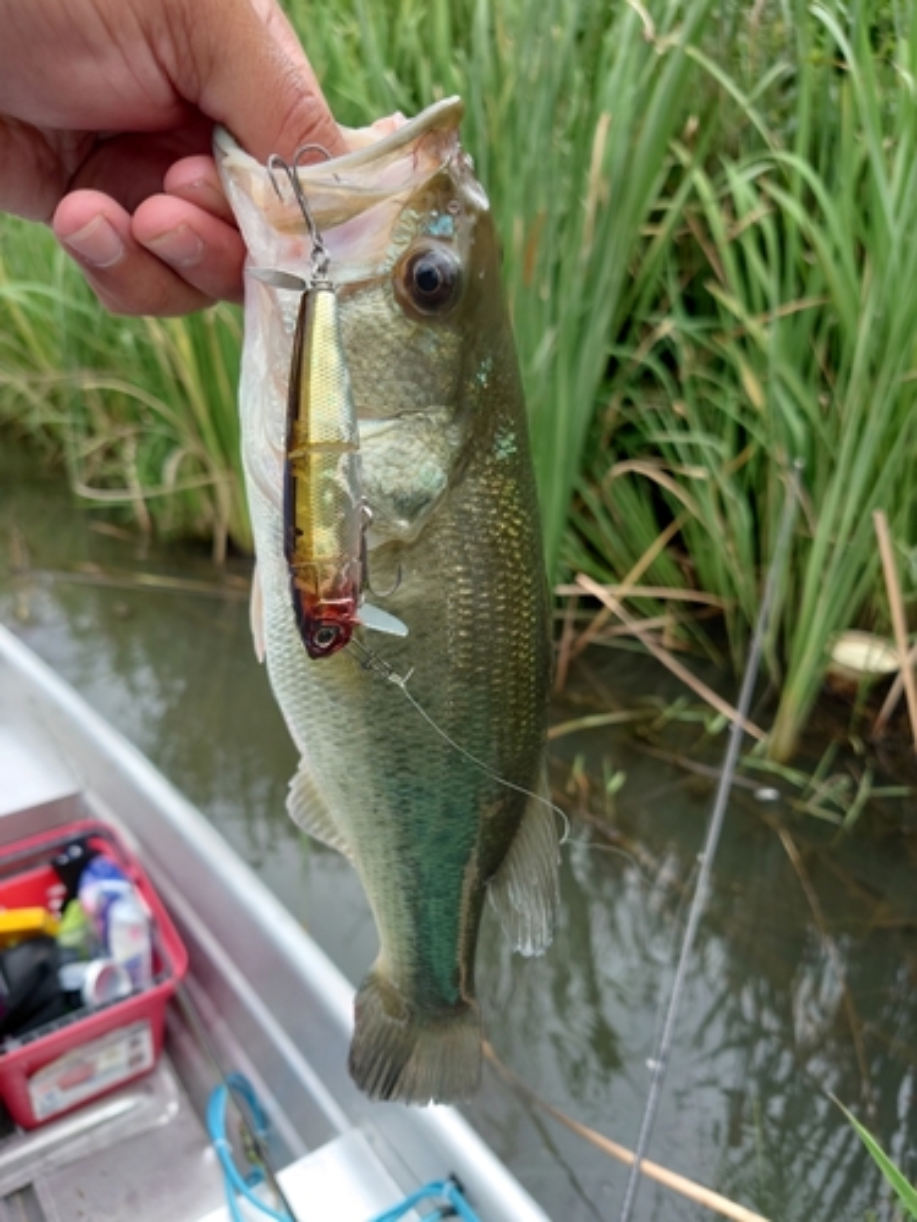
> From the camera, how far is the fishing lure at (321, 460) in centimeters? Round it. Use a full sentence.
From the viewpoint of this photo, the fishing lure at (321, 460) is 34 cm away.
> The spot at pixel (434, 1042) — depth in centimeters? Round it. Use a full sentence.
The camera sees the spot at pixel (434, 1042) at a depth of 46 cm.
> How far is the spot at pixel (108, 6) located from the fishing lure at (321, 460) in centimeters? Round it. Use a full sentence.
The straight-line distance between the spot at pixel (108, 6) and the fishing lure at (321, 460) is 21 cm.
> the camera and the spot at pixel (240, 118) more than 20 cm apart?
Yes
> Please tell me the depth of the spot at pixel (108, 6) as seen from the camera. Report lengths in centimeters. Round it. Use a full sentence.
In this image, the depth of the spot at pixel (108, 6) is roughly 43 cm.
